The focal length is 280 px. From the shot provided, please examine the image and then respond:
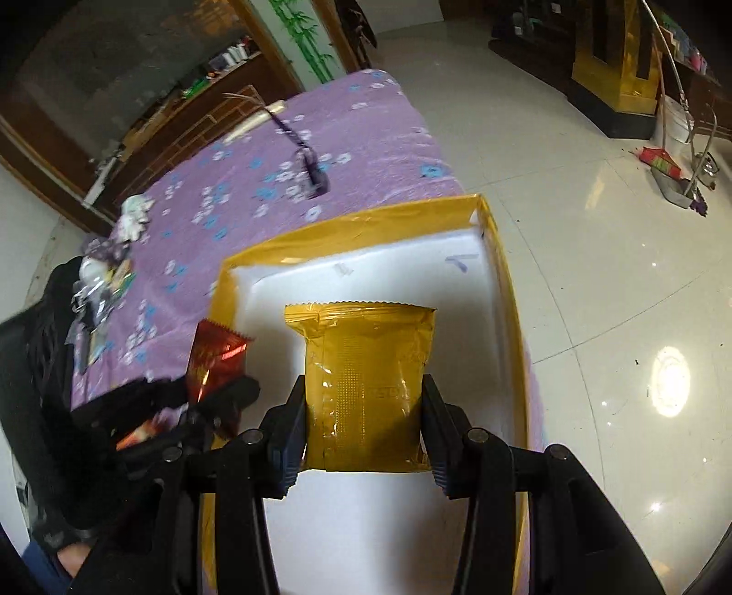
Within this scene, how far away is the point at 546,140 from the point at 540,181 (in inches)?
14.33

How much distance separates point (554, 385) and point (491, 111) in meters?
1.573

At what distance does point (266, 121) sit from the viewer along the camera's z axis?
1.371 ft

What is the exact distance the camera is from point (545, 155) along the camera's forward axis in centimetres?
107.1

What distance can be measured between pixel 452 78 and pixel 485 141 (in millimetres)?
939

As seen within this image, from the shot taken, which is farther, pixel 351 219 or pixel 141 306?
pixel 141 306

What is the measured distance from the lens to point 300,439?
88mm

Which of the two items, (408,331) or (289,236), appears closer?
(408,331)

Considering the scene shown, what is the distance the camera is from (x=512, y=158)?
3.702 ft

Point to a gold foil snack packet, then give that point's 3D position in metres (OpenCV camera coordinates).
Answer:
(366, 375), at (0.001, 0.024, 0.101)

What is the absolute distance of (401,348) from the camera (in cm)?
10.5

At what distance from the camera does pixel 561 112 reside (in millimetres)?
1121

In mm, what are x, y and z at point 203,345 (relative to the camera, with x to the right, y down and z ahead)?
(-99, 23, 151)

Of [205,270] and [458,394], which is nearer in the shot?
[458,394]

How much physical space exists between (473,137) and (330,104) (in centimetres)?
125.0

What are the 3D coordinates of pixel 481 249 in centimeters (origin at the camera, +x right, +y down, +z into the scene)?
(8.5, -4.3, 19.0)

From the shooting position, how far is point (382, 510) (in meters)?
0.150

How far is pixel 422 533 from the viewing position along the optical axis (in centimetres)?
13.4
